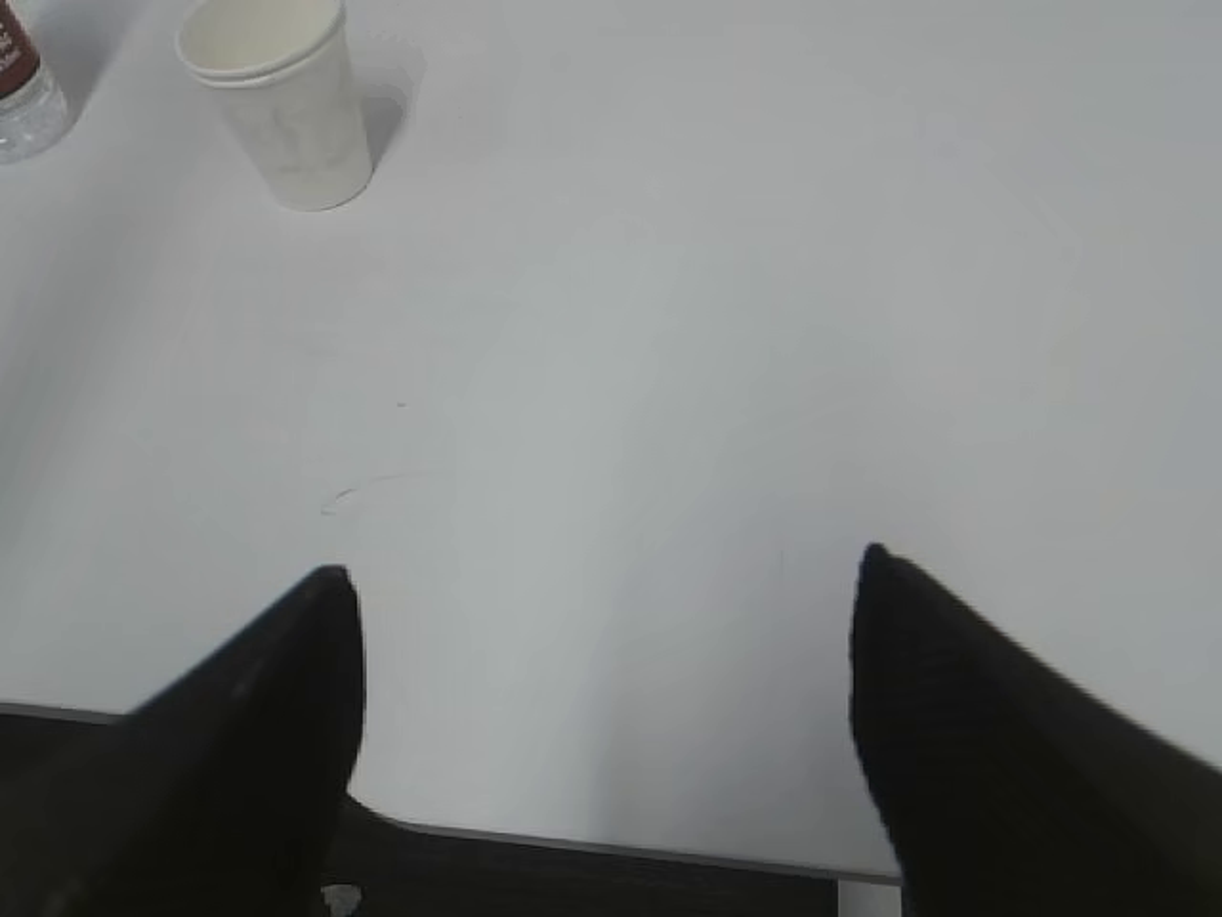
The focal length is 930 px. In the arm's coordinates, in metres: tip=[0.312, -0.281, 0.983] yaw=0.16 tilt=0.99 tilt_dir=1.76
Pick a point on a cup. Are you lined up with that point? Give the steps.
Cup: at (279, 100)
Going straight down, the gripper lands at: (623, 863)
Gap right in the image: about -0.143 m
Gap up in the image: about 0.300 m
Image right, in the arm's axes = (cos(yaw), sin(yaw)) = (cos(0.16), sin(0.16)) = (0.987, 0.159)
Image up, in the arm's axes = (-sin(yaw), cos(yaw)) = (-0.159, 0.987)
Move = gap right * image right + gap up * image up = -0.143 * (0.987, 0.159) + 0.300 * (-0.159, 0.987) = (-0.189, 0.273) m
Target = tip + move = (0.312, -0.281) + (-0.189, 0.273) = (0.123, -0.008) m
Length of the move = sqrt((-0.189)^2 + 0.273^2) = 0.332 m
Lined up (within 0.02 m)? 0.332 >= 0.02, so no
